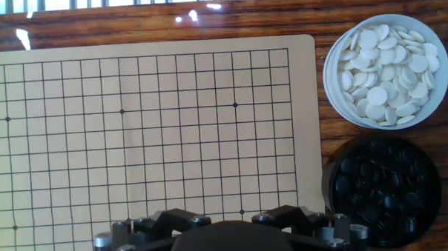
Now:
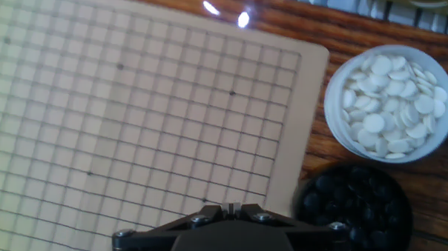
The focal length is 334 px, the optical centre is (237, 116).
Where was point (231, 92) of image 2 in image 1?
[234, 105]
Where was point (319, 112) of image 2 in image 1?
[321, 97]
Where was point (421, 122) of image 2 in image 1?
[420, 81]
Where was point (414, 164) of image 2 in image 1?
[425, 121]
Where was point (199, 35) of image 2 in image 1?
[188, 57]
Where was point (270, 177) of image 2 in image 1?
[295, 172]
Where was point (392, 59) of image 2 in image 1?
[376, 30]
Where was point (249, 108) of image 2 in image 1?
[256, 114]
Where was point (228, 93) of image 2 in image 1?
[232, 106]
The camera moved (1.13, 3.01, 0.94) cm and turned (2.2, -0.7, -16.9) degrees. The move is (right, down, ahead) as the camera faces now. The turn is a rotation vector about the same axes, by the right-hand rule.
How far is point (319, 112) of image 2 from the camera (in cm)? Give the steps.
Same point in image 1: (321, 97)
Lens distortion: small
With the camera's turn undone = (321, 97) rotated by (-2.2, 0.7, 16.9) degrees = (325, 136)
Disparity in y = 136 − 112 = 24 px
Pixels from centre = 136 − 116 = 20 px
Depth = (focal length × move down − pixels from centre × move ahead) ÷ disparity = (334 × 3.01 − 20 × 0.94) ÷ 24 = (1005.34 − 18.8) ÷ 24 = 986.54 ÷ 24 = 41.1 cm
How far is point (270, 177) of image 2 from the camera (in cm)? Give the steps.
Same point in image 1: (295, 172)
Lens distortion: small
With the camera's turn undone = (295, 172) rotated by (-2.2, 0.7, 16.9) degrees = (279, 200)
Disparity in y = 200 − 177 = 23 px
Pixels from centre = 200 − 116 = 84 px
Depth = (focal length × move down − pixels from centre × move ahead) ÷ disparity = (334 × 3.01 − 84 × 0.94) ÷ 23 = (1005.34 − 78.96) ÷ 23 = 926.38 ÷ 23 = 40.3 cm
